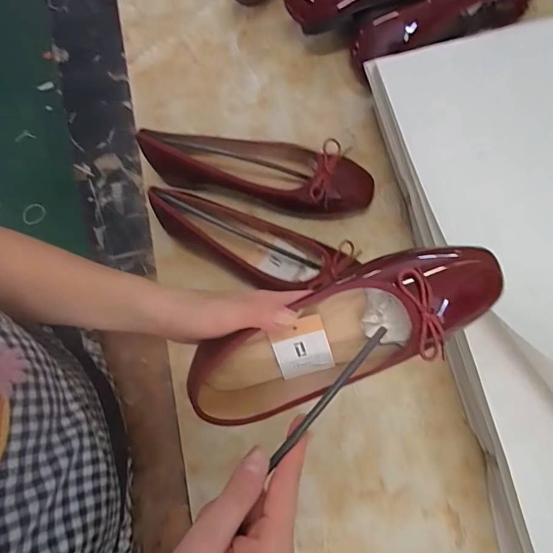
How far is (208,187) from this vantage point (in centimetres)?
45.8

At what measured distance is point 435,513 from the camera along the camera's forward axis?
0.390m

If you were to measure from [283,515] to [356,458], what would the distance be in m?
0.193

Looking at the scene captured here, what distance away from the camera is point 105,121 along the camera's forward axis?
517mm

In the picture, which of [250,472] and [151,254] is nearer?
[250,472]

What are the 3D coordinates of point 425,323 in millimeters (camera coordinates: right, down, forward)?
(102, 32, 282)

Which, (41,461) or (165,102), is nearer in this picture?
(41,461)

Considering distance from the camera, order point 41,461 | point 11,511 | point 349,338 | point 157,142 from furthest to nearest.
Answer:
point 157,142 > point 349,338 > point 41,461 > point 11,511

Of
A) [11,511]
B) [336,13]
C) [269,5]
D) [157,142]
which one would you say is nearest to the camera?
[11,511]

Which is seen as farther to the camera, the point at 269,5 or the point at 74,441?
the point at 269,5

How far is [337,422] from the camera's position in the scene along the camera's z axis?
1.344ft

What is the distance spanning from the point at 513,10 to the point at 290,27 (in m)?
0.266

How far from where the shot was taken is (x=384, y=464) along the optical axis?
15.80 inches

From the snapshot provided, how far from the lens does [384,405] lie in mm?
416

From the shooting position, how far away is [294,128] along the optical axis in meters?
0.494

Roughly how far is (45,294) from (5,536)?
174 millimetres

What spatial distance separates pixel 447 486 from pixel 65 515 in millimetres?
332

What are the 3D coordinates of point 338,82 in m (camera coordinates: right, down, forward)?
(0.076, -0.240, 0.508)

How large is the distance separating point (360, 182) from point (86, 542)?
39.1 centimetres

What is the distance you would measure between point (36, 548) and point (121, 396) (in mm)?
191

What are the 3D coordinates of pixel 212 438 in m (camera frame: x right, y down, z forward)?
(-0.064, 0.162, 0.412)

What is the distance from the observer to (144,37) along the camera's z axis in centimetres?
52.4

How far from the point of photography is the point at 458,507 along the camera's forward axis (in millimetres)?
391
